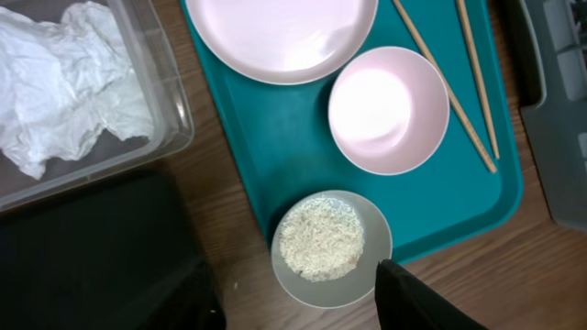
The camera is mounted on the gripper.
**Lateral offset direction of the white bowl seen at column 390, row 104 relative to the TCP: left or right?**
right

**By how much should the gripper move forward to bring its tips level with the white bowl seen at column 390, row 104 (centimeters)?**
24.8cm

